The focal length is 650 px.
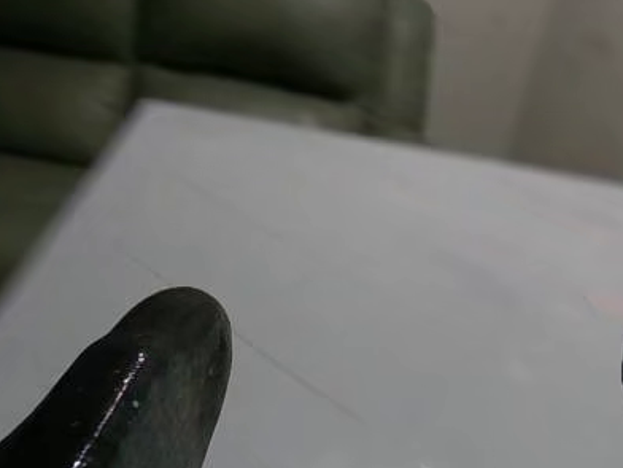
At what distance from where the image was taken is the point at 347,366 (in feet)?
1.06

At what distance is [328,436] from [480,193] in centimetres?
53.6

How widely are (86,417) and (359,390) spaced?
24.8 centimetres

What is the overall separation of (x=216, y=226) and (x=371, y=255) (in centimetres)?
10.9

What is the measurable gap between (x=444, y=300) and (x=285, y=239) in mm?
119

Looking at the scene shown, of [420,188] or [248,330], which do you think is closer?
[248,330]

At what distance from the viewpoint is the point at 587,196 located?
2.519 feet

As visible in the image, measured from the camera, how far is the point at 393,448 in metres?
0.27

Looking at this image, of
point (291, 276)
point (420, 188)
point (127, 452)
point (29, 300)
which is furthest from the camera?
point (420, 188)

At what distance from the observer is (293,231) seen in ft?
1.56

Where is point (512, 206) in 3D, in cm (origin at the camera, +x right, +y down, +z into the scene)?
(23.3, -3.3, 72.9)

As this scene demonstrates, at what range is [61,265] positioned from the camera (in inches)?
14.31

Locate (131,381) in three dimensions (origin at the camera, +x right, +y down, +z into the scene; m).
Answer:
(-0.020, 0.016, 0.073)

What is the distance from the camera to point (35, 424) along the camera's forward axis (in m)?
0.07

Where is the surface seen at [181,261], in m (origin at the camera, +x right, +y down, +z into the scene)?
(-0.076, 0.017, 0.395)

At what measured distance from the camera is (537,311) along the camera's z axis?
0.43m

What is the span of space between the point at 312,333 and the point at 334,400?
0.187 ft

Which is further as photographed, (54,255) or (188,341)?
(54,255)

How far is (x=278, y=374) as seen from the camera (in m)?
0.30

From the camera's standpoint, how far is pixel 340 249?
18.23 inches

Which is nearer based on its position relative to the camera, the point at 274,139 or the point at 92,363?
the point at 92,363

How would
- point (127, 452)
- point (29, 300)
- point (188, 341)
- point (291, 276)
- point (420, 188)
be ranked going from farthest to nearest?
point (420, 188)
point (291, 276)
point (29, 300)
point (188, 341)
point (127, 452)

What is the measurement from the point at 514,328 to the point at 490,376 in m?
0.07
